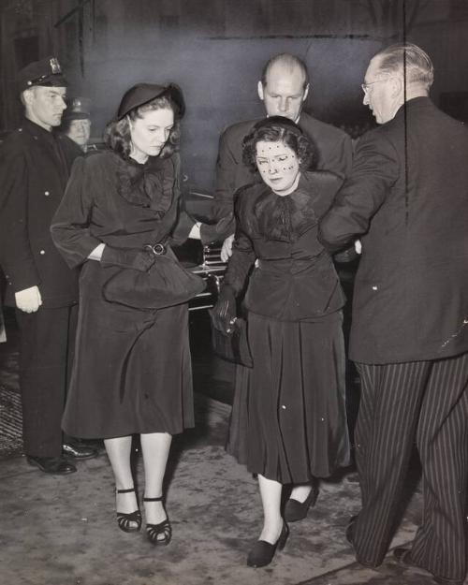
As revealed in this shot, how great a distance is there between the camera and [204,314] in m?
8.84

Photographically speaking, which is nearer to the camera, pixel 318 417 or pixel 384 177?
pixel 384 177

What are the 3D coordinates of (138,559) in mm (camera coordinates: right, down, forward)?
(-426, 1195, 3906)

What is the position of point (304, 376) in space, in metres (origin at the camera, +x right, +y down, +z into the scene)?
(0.31, 0.37, 3.88)

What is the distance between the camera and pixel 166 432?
4164 millimetres

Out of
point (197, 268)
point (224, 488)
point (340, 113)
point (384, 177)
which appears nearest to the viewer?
point (384, 177)

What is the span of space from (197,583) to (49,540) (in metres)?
0.85

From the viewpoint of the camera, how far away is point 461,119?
1008 cm

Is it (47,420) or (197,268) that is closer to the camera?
(47,420)

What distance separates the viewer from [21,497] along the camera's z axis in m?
4.64

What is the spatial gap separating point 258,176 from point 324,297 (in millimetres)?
615

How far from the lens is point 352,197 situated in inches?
132

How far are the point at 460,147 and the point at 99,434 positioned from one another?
2.08 meters

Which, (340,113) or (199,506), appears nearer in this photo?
(199,506)

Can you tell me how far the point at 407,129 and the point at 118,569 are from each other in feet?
7.30

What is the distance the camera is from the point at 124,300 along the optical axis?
401 cm

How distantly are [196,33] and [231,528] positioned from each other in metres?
8.69

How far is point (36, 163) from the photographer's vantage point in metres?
4.80

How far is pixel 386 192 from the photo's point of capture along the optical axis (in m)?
3.35

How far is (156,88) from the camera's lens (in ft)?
12.6

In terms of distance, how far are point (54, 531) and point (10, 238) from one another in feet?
5.15

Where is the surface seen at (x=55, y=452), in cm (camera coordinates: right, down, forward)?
(-102, 92, 501)

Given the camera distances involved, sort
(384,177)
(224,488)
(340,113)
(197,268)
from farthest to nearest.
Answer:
(340,113) → (197,268) → (224,488) → (384,177)
